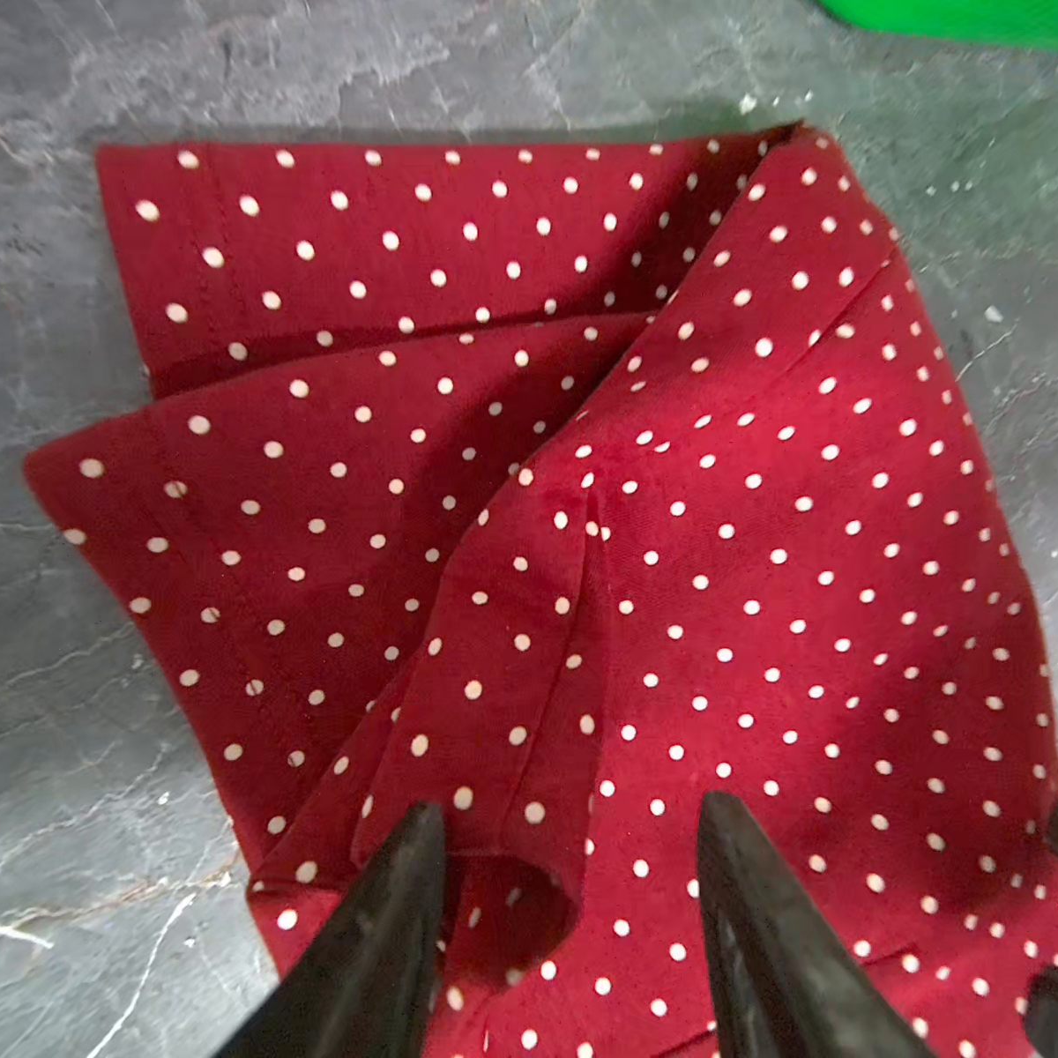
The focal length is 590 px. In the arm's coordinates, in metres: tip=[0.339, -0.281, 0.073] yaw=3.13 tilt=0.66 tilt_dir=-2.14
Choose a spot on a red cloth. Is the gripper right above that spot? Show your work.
Red cloth: at (541, 531)
Spot straight below the gripper: (573, 840)
Gap right in the image ≈ 0.000 m
Gap up in the image ≈ 0.048 m
Image right, in the arm's axes = (cos(yaw), sin(yaw)) = (cos(3.13), sin(3.13)) = (-1.000, 0.012)
Image up, in the arm's axes = (-sin(yaw), cos(yaw)) = (-0.012, -1.000)
Move = gap right × image right + gap up × image up = 0.000 × (-1.000, 0.012) + 0.048 × (-0.012, -1.000) = (-0.001, -0.048) m
Goal = tip + move = (0.339, -0.281) + (-0.001, -0.048) = (0.338, -0.329) m
Length of the move = √((-0.001)² + (-0.048)²) = 0.048 m
Lined up (within 0.02 m)? 0.048 ≥ 0.02, so no
